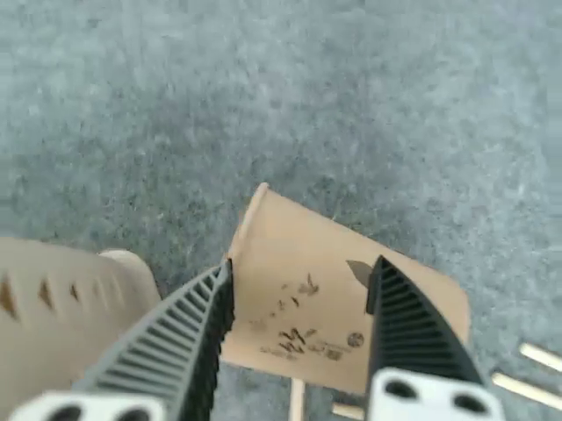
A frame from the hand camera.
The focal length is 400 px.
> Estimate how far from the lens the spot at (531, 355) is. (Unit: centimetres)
Roughly 19.9cm.
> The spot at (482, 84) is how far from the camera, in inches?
Its depth is about 8.1in.
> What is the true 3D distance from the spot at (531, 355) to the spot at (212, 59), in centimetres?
Best guess: 22.2cm.
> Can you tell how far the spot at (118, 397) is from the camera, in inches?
About 2.9in from the camera.
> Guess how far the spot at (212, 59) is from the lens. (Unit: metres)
I'd estimate 0.209m.
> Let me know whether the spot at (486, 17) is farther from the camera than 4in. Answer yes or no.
yes
